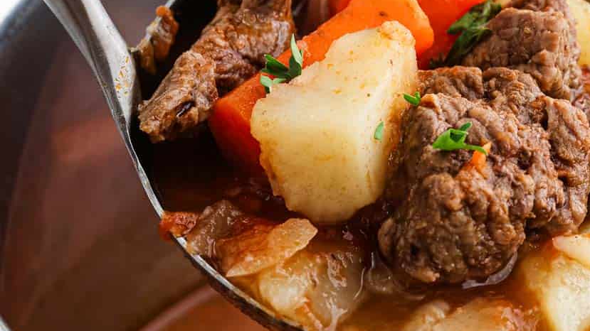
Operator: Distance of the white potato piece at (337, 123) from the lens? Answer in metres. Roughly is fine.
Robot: 0.33 metres
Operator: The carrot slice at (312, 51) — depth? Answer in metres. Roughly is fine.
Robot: 0.35 metres
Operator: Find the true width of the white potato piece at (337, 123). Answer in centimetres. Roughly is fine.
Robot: 2 centimetres
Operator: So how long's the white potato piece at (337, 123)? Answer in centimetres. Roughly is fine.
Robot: 3 centimetres
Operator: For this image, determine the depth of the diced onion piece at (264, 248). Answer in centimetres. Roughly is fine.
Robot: 33 centimetres
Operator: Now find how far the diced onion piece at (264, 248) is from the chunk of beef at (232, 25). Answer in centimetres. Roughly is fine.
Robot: 4 centimetres
